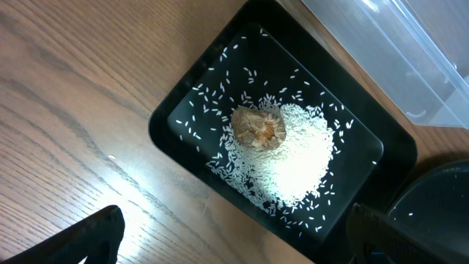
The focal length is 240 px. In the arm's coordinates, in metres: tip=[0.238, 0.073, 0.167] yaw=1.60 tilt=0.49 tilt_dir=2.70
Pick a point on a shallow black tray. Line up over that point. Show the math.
Shallow black tray: at (283, 51)
Where the gripper would land: (197, 159)
Error right in the picture ≈ 0.099 m
Error up in the picture ≈ 0.126 m
Picture right, in the arm's axes = (cos(yaw), sin(yaw)) = (cos(1.60), sin(1.60)) = (-0.029, 1.000)
Picture up, in the arm's axes = (-sin(yaw), cos(yaw)) = (-1.000, -0.029)
Move = error right × picture right + error up × picture up = 0.099 × (-0.029, 1.000) + 0.126 × (-1.000, -0.029) = (-0.129, 0.095) m
New position = tip + move = (0.238, 0.073) + (-0.129, 0.095) = (0.109, 0.168) m
Distance to move = √((-0.129)² + 0.095²) = 0.160 m
Lined up to begin with (within 0.02 m)? 0.160 ≥ 0.02, so no
